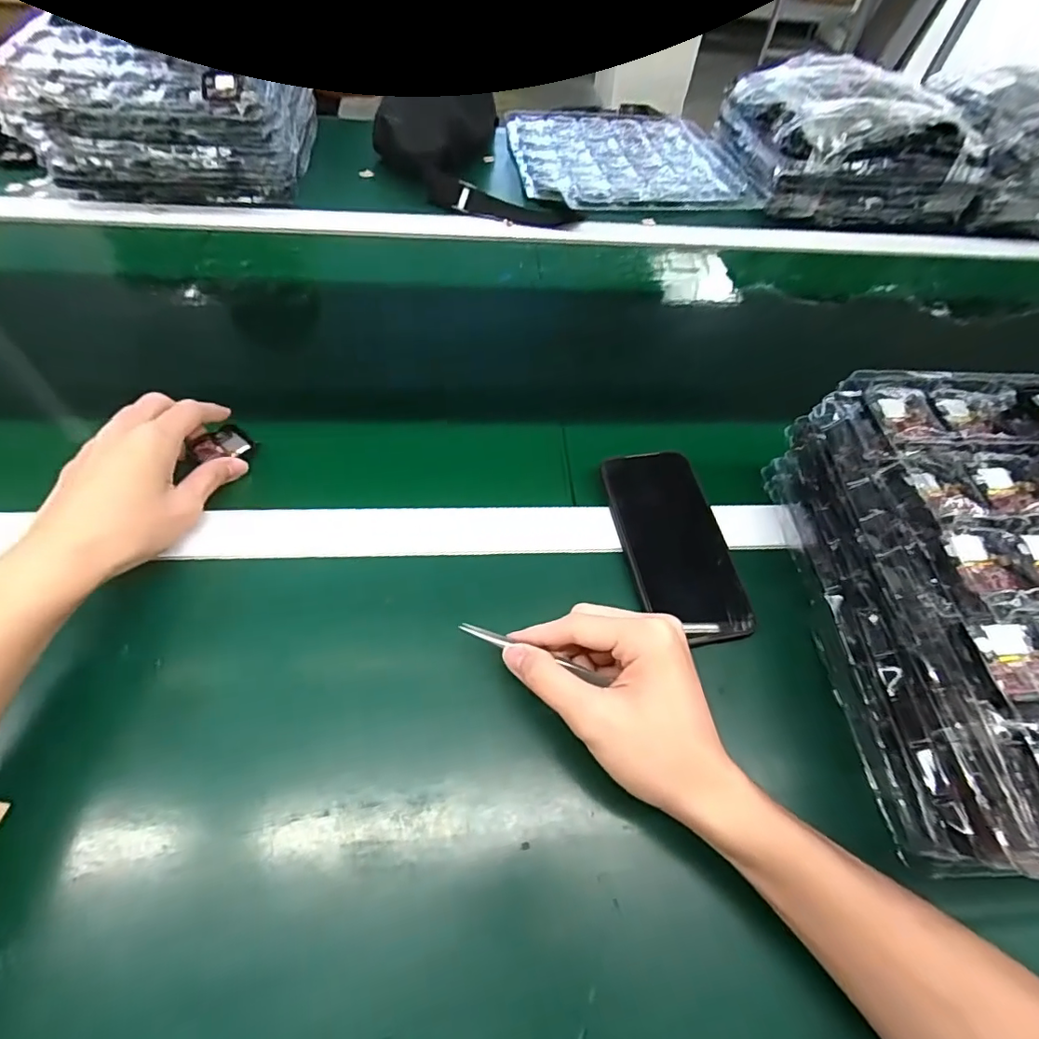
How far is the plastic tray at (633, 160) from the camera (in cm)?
75.1
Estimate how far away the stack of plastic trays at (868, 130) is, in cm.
76.7
